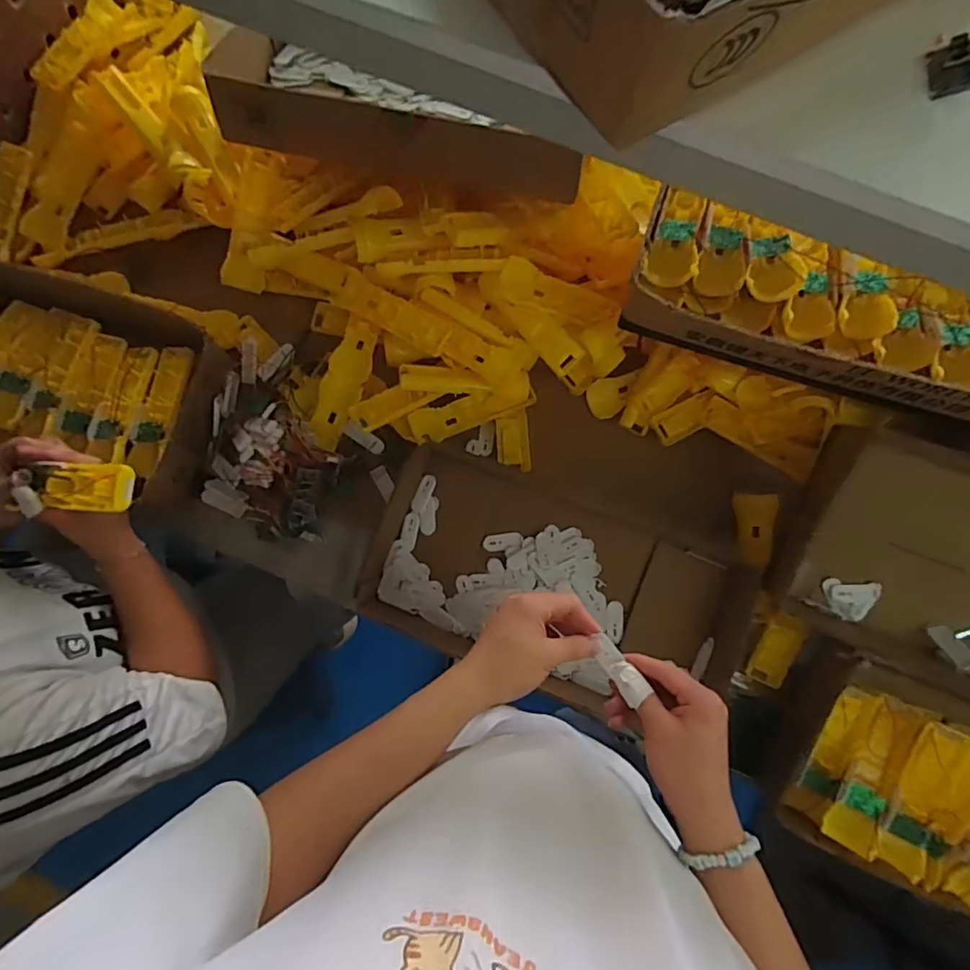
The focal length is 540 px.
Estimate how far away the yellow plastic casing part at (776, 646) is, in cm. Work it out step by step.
Edges: (793, 617), (759, 684)
Actual size ≈ 9.0 cm
Size in pixels = √((793 − 759)² + (684 − 617)²) = 75 px
Distance = focal length × actual size / size in pixels = 540 × 9.0 / 75 = 64.8 cm
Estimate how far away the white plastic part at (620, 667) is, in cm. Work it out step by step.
Edges: (596, 634), (644, 701)
Actual size ≈ 7.0 cm
Size in pixels = √((644 − 596)² + (701 − 634)²) = 82 px
Distance = focal length × actual size / size in pixels = 540 × 7.0 / 82 = 46.1 cm
